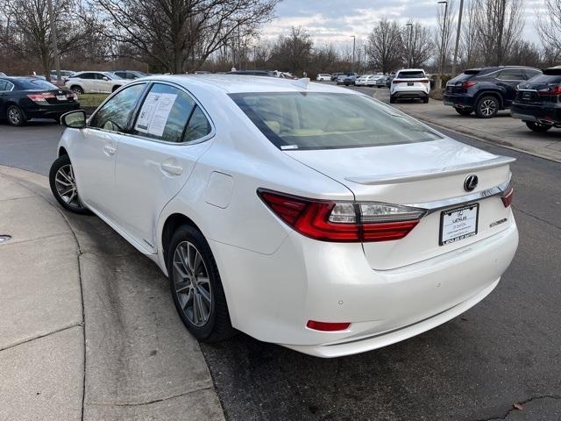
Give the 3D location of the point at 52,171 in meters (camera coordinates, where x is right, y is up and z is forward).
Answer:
(-2.51, 0.43, 5.38)

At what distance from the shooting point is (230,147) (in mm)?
2697

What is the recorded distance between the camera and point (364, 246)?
2.19 metres

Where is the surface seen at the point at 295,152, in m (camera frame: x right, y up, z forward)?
(0.08, 0.30, 2.54)

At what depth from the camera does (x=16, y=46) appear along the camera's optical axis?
25766 millimetres

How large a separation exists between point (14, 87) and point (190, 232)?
13832 mm

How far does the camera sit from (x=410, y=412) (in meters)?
2.46

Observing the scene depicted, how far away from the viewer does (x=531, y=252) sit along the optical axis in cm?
462

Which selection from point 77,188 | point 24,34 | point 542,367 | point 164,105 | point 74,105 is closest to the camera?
point 542,367

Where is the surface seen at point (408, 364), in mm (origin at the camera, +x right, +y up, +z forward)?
(746, -899, 2863)

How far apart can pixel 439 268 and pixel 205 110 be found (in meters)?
1.65

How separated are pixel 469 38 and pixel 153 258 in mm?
38312

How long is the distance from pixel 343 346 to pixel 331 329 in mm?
135

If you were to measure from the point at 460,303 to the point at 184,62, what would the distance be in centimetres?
1452

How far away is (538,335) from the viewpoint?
315cm

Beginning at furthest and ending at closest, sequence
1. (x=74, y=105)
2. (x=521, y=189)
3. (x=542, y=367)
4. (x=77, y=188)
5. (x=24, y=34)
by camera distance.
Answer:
(x=24, y=34), (x=74, y=105), (x=521, y=189), (x=77, y=188), (x=542, y=367)

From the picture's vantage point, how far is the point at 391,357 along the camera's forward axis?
9.63ft

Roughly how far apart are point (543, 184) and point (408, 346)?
567cm

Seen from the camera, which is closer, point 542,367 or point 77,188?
point 542,367

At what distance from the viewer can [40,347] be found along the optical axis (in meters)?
2.78

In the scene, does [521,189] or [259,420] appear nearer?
[259,420]

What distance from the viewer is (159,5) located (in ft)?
45.6
